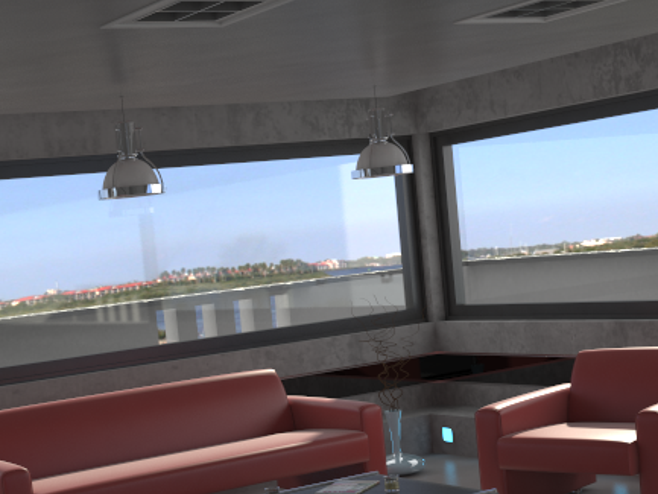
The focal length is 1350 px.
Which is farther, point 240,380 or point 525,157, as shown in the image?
point 525,157

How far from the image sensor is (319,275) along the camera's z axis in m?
10.5

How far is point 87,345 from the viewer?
928 centimetres

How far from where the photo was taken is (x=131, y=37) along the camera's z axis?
5.58m

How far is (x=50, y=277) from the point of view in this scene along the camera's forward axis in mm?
9145

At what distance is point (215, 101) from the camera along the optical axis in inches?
332

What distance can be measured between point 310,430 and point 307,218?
7.41 feet

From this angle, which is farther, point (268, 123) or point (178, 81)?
point (268, 123)

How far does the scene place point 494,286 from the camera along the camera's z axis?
10616mm

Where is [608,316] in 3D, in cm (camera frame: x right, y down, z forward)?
(192, 49, 963)

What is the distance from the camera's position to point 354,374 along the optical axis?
1044cm

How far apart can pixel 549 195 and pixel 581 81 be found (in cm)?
95

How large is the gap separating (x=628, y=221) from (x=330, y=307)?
7.63 feet

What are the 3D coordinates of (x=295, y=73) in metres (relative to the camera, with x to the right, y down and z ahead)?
(-0.19, -0.95, 7.52)

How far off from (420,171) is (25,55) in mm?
5585

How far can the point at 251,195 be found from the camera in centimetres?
1014

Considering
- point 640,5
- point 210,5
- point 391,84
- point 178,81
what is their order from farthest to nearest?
point 391,84
point 178,81
point 640,5
point 210,5

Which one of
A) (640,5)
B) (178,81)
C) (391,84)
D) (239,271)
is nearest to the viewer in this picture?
(640,5)

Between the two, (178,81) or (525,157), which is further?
(525,157)

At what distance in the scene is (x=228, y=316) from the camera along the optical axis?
9.98 metres

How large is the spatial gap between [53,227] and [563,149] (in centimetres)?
365

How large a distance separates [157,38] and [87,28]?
52 centimetres

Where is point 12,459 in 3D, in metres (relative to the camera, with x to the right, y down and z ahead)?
(-1.88, 1.26, 7.83)
